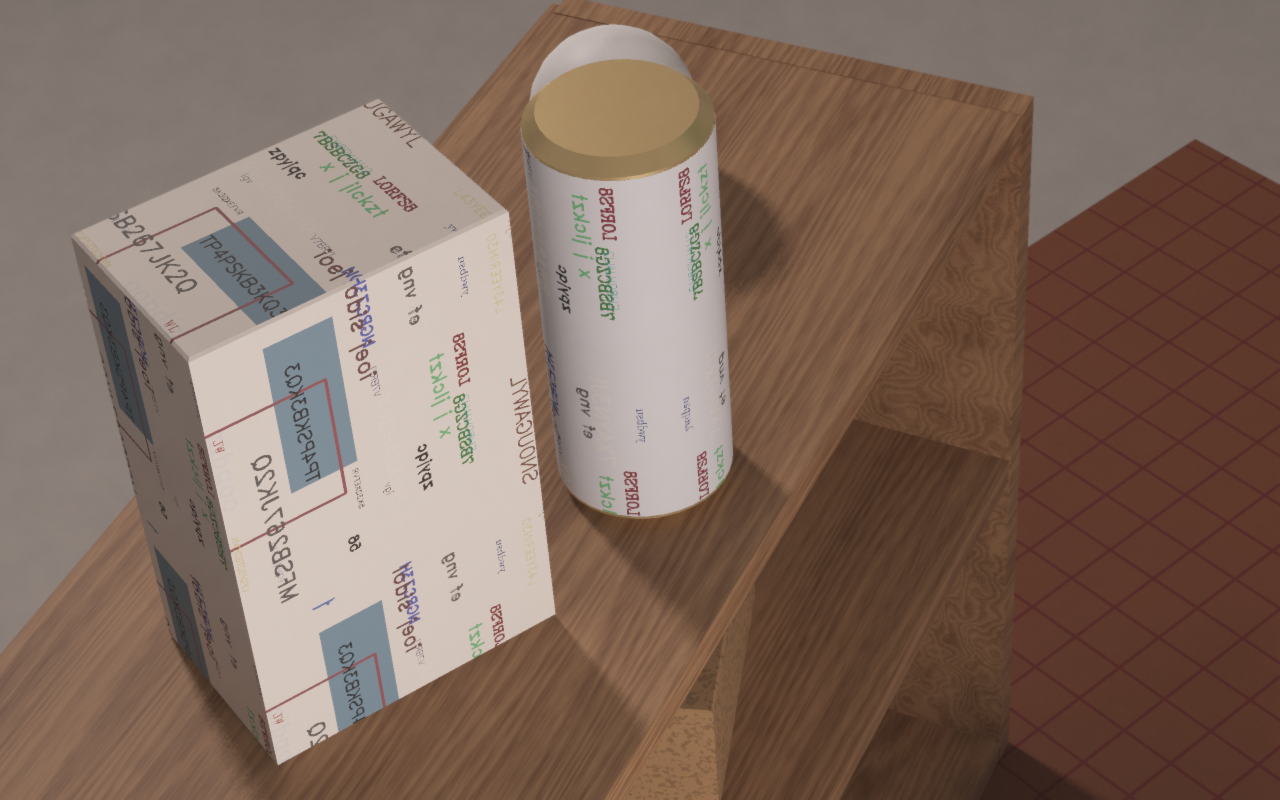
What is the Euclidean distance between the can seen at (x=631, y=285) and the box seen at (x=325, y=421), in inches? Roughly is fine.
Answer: Roughly 4 inches.
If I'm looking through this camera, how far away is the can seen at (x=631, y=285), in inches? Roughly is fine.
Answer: Roughly 30 inches.
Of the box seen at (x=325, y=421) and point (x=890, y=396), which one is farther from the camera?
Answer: Point (x=890, y=396).
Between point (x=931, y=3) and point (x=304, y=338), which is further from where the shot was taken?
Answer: Point (x=931, y=3).
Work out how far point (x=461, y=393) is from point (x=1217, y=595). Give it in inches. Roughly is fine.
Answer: Roughly 24 inches.
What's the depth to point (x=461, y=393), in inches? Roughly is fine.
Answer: Roughly 29 inches.
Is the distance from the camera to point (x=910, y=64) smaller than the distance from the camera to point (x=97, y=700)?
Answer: No.
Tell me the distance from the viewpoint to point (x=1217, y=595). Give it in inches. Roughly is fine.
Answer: Roughly 50 inches.
